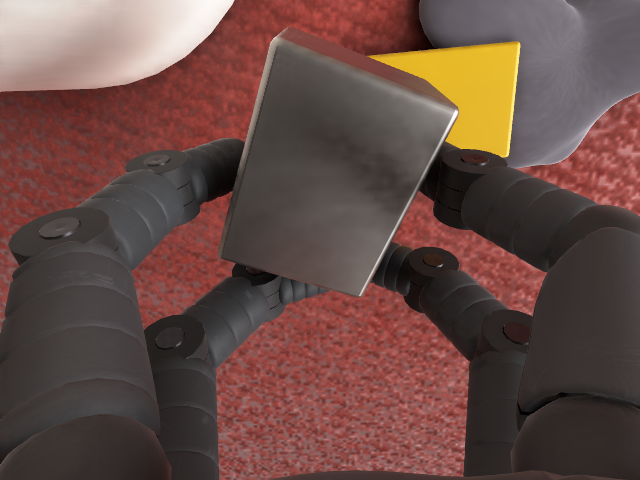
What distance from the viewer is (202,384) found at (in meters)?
0.093

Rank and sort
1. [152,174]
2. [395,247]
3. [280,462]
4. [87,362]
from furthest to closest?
[280,462] > [395,247] > [152,174] > [87,362]

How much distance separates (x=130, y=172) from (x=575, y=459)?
0.102 metres

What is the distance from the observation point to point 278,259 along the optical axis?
0.363ft

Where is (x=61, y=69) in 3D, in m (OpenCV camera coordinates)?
(-0.084, -0.056, 0.129)

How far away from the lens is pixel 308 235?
0.349 ft

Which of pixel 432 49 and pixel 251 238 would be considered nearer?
pixel 251 238

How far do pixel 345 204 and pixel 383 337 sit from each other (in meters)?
0.194

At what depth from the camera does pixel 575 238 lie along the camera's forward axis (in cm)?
7.6

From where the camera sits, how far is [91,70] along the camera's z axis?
14.5cm

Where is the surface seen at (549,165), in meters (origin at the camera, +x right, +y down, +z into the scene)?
(0.134, -0.044, 0.231)

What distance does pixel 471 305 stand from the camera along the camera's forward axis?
4.31 inches

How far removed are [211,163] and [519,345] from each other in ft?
0.304

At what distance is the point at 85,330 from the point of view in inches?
2.16

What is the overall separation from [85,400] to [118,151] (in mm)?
213

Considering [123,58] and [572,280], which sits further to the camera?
[123,58]

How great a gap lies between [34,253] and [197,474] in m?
0.051

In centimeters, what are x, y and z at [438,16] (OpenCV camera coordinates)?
(5.7, -10.8, 19.1)

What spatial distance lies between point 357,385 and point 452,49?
0.742 ft

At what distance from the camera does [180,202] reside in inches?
3.98

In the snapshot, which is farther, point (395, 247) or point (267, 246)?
point (395, 247)

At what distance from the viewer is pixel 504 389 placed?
8.7 cm

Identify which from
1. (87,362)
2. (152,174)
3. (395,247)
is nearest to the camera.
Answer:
(87,362)
